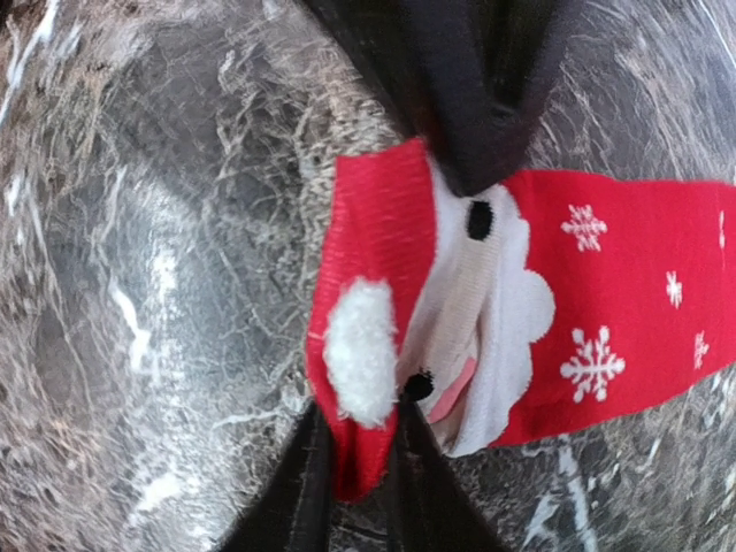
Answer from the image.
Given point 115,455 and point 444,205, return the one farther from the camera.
point 115,455
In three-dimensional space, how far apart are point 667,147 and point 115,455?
235 mm
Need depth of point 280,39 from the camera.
112 mm
